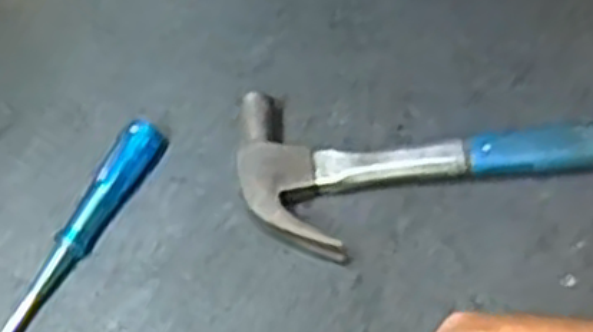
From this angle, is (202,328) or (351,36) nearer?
(202,328)

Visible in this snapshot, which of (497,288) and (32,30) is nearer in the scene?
(497,288)

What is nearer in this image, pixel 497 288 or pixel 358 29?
pixel 497 288

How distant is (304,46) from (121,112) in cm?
14.7

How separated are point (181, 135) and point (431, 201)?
18.9cm

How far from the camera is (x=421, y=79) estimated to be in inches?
29.32

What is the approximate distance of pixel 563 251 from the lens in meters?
0.667

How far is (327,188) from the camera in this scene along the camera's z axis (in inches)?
26.68

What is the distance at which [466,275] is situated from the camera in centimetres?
66.2

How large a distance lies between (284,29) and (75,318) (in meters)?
0.271

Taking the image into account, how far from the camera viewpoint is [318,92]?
0.736 metres

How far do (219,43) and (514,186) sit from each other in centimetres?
24.6

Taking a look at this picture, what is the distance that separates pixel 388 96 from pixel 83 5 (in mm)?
247

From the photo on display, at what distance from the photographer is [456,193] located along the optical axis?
696mm

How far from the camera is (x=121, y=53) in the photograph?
75.0cm

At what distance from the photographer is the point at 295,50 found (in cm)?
75.6

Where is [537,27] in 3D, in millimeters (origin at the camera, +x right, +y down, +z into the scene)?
(184, -106, 761)

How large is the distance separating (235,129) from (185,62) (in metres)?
0.071

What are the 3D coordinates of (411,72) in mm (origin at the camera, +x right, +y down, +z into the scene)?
(87, -70, 747)

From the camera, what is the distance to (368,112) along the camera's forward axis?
72.7 cm

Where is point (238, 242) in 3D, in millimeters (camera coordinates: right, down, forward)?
(-40, 52, 678)
